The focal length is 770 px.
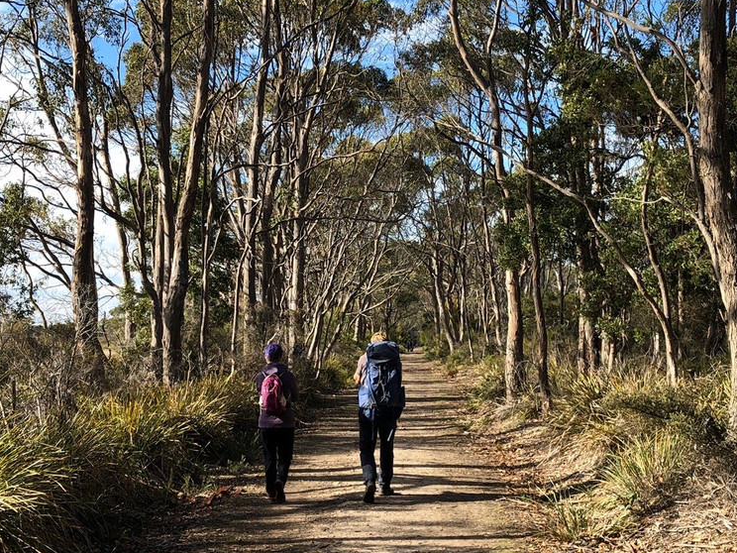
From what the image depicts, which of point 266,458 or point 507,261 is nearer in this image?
point 266,458

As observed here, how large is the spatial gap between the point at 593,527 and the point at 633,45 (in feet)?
31.2

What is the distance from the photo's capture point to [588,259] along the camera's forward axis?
1579 centimetres

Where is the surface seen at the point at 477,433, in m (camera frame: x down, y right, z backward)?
(2.87, 2.01, -13.98)

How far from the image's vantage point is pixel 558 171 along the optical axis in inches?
606

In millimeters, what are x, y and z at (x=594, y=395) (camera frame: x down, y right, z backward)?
(1784, 3381, -11283)

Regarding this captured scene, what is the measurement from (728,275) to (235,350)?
11.1m

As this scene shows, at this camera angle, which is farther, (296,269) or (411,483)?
(296,269)

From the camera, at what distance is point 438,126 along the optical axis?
20.3 m

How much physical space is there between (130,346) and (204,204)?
3922 mm

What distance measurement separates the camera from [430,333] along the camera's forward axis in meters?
62.8

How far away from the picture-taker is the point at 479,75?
48.1 ft

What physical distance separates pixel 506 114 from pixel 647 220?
479 centimetres

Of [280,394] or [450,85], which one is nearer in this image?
[280,394]

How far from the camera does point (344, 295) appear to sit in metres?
28.8

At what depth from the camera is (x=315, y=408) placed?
699 inches

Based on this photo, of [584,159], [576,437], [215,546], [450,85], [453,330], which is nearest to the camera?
[215,546]

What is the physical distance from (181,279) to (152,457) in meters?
4.23

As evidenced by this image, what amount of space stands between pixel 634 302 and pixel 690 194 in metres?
4.06

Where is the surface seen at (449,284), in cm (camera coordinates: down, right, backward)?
(49, 469, -4426)

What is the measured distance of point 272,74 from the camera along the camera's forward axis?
22.0 m

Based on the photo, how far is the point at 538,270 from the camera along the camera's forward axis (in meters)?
13.6

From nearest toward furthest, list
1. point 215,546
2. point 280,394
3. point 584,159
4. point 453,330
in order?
1. point 215,546
2. point 280,394
3. point 584,159
4. point 453,330
